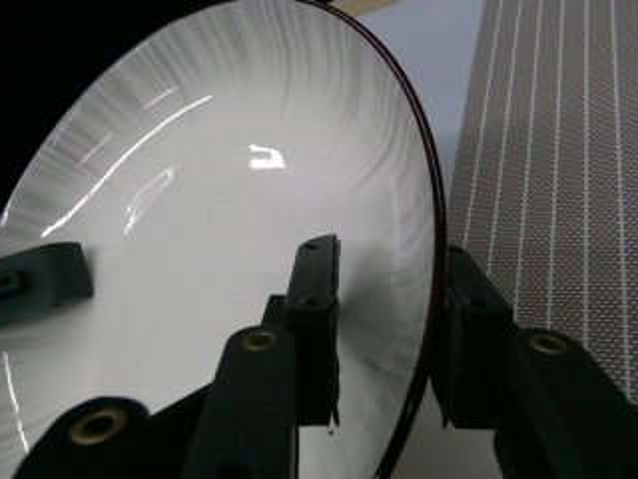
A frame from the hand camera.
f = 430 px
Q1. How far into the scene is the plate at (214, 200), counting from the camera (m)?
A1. I'd say 0.164 meters.

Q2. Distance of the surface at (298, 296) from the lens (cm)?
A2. Close to 7.4 centimeters.

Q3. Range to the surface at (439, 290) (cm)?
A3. Depth: 7.6 centimeters.

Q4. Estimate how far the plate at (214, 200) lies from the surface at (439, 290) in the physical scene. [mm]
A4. Approximately 110 millimeters.

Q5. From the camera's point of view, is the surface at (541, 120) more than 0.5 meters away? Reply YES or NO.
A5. NO.

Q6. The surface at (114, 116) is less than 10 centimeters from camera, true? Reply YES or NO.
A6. NO.

